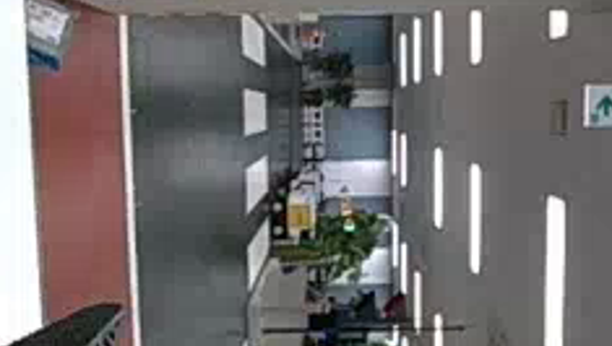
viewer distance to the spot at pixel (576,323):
3.75 meters
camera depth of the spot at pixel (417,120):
10.71 meters
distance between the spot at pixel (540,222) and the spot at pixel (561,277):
0.56 meters
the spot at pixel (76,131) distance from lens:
2.45 meters
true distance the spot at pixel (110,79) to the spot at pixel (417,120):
8.51 meters
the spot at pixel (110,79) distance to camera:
2.81 meters
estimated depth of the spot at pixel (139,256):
3.23 meters
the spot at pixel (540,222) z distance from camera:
4.42 meters
